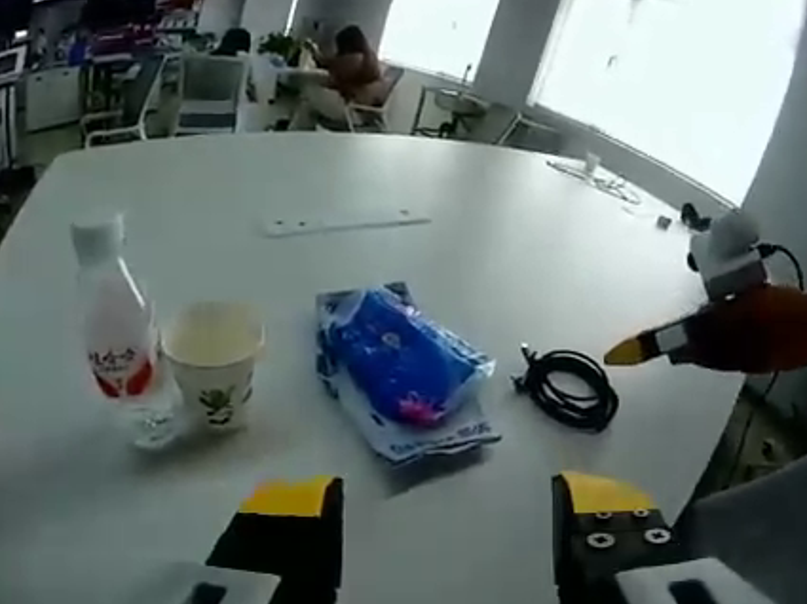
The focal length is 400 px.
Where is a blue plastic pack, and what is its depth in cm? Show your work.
Pixel: (412, 369)
Edges: (331, 315), (460, 403)
Apparent span = sqrt((460 - 331)^2 + (403 - 315)^2) = 156 px
True span ≈ 14.4 cm
Depth = focal length * true span / apparent span = 400 * 14.4 / 156 = 36.9 cm
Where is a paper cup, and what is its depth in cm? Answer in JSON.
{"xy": [215, 337], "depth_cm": 25.7}
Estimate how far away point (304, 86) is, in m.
2.79
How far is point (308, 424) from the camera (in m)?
0.29
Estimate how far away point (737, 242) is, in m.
0.28
